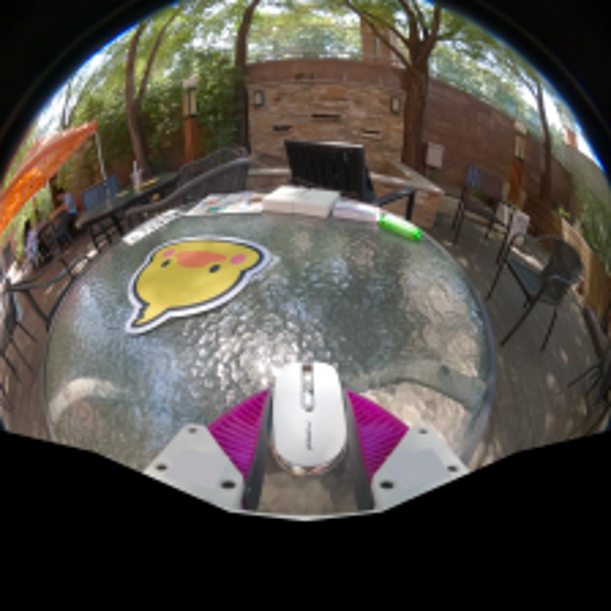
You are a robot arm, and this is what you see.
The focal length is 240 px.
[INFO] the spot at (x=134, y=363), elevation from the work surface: 0 mm
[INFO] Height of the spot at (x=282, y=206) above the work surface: 16 mm
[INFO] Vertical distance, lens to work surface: 194 mm
